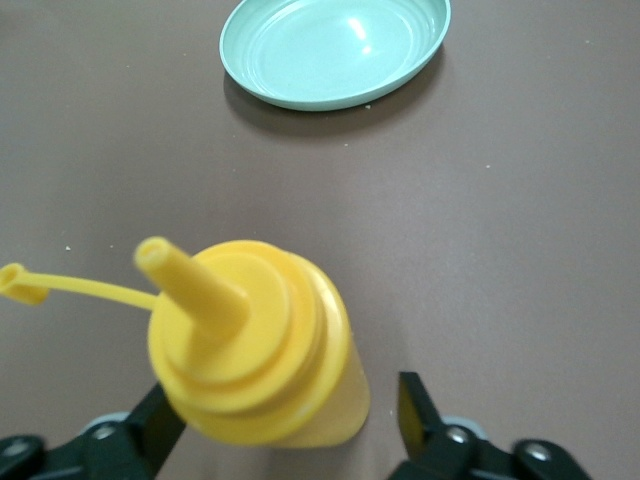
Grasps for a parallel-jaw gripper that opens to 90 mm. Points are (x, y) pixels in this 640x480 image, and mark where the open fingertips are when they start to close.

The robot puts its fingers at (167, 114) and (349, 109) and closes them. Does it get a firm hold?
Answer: No

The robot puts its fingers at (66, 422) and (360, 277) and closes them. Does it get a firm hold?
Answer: Yes

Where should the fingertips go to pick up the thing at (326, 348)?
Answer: [[174, 216], [336, 428]]

